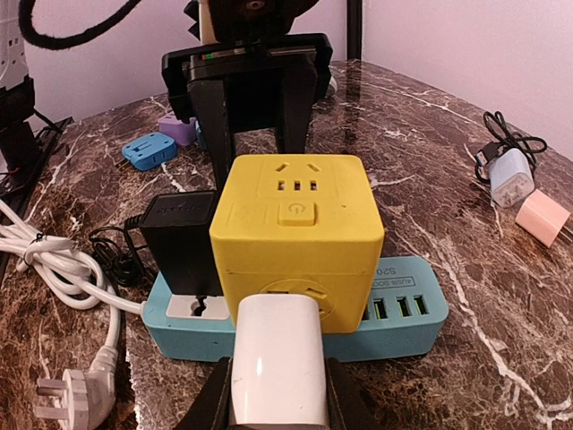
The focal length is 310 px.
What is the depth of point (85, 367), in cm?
15.0
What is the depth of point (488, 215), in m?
0.232
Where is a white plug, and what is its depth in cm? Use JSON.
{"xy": [510, 170], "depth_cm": 22.0}
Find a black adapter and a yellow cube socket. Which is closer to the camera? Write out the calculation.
Black adapter: at (175, 221), depth ≈ 12.7 cm
Yellow cube socket: at (297, 228), depth ≈ 9.9 cm
Depths: 9.9 < 12.7
Answer: yellow cube socket
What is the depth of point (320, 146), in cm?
33.8
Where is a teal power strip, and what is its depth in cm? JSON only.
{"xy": [405, 317], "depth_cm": 13.3}
